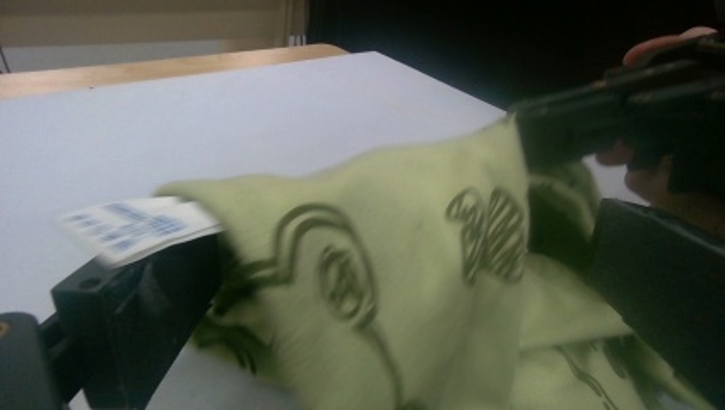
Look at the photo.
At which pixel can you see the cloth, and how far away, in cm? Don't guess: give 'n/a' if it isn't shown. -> (x=368, y=238), 9.1 cm
